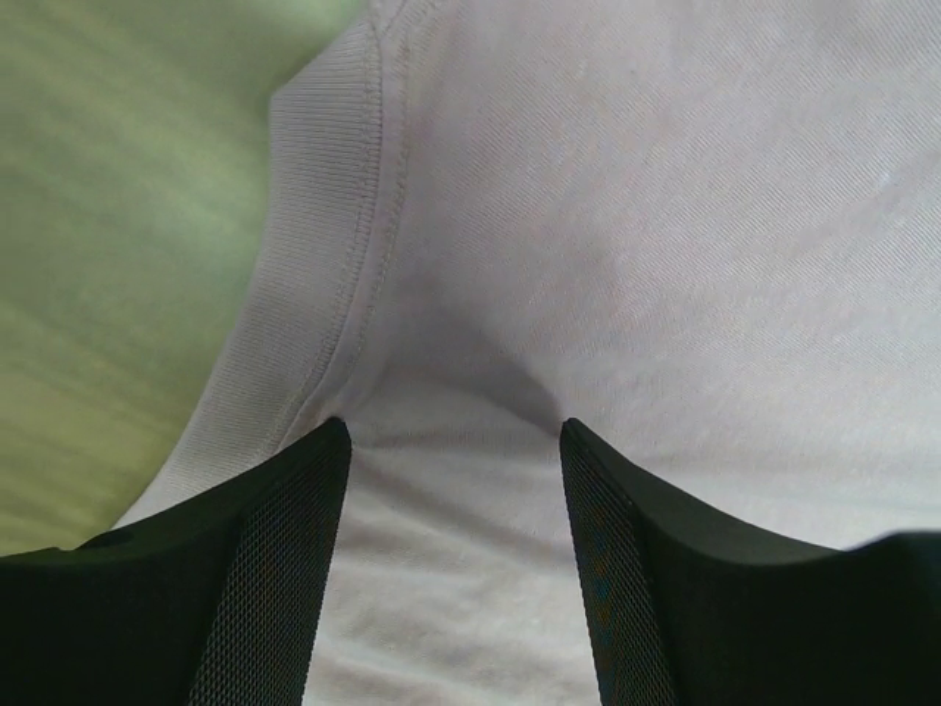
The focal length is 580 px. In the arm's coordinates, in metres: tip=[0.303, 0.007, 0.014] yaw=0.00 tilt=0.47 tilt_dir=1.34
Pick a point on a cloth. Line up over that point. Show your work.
Cloth: at (649, 219)
Spot straight below the gripper: (451, 420)
Offset right in the image ≈ 0.047 m
Offset up in the image ≈ 0.051 m
Image right, in the arm's axes = (cos(yaw), sin(yaw)) = (cos(0.00), sin(0.00)) = (1.000, 0.000)
Image up, in the arm's axes = (-sin(yaw), cos(yaw)) = (0.000, 1.000)
Move = offset right × image right + offset up × image up = 0.047 × (1.000, 0.000) + 0.051 × (0.000, 1.000) = (0.047, 0.051) m
New position = tip + move = (0.303, 0.007) + (0.047, 0.051) = (0.350, 0.058) m
Length of the move = √(0.047² + 0.051²) = 0.069 m
Lined up to begin with (within 0.02 m)? 0.069 ≥ 0.02, so no
